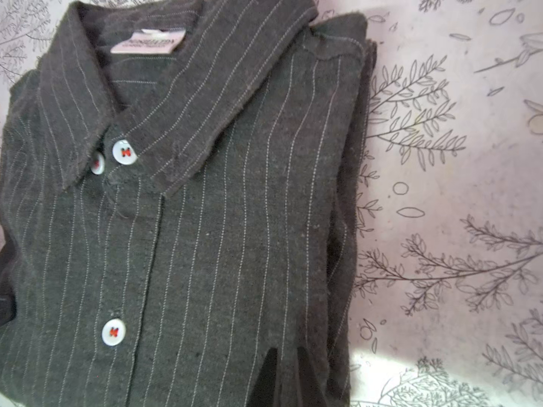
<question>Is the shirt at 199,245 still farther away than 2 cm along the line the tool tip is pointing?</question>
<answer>yep</answer>
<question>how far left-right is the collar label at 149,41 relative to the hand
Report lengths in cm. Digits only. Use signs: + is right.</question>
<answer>-6.8</answer>
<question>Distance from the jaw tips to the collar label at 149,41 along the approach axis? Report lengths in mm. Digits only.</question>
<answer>92</answer>
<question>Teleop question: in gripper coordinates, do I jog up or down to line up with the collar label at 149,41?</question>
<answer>up</answer>
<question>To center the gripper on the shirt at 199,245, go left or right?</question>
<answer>left</answer>
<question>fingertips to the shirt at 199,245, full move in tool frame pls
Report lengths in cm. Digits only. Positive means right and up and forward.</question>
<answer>[-4.2, 2.0, 4.6]</answer>
